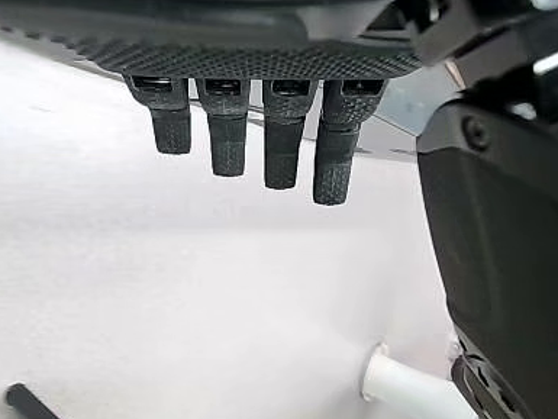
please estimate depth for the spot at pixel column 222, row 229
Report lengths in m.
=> 0.992
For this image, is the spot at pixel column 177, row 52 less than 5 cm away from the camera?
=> No
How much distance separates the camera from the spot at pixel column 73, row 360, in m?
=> 0.719
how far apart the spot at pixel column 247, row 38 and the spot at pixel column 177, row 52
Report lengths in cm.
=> 2.6
